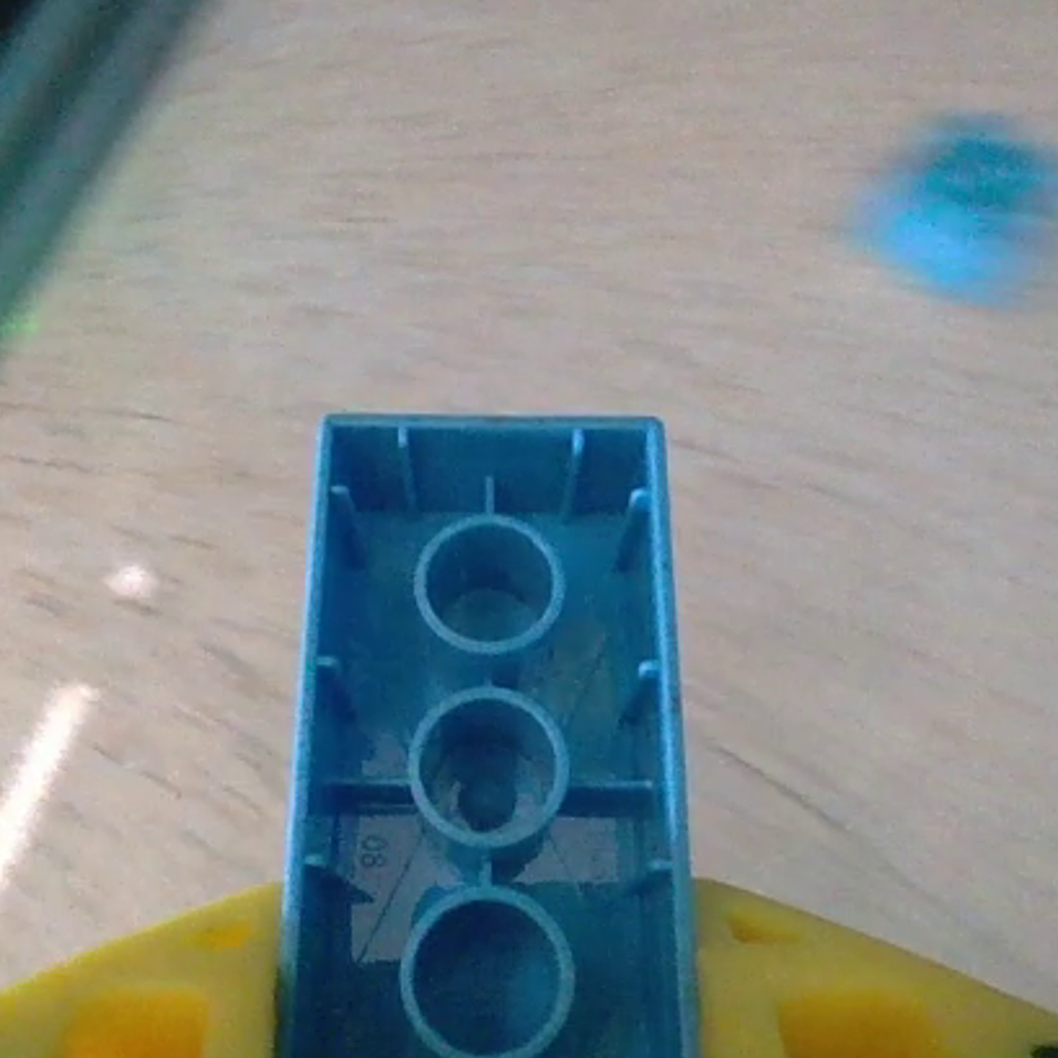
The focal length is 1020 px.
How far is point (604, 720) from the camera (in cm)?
8.8
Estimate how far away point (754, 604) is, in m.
0.202
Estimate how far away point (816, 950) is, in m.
0.075
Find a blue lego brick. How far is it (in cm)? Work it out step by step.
Location: (490, 1004)
Opposite edges: (293, 795), (684, 795)
Apparent size = 684 - 293 = 391 px
True size: about 3.0 cm
Distance = focal length * true size / apparent size = 1020 * 3.0 / 391 = 7.8 cm
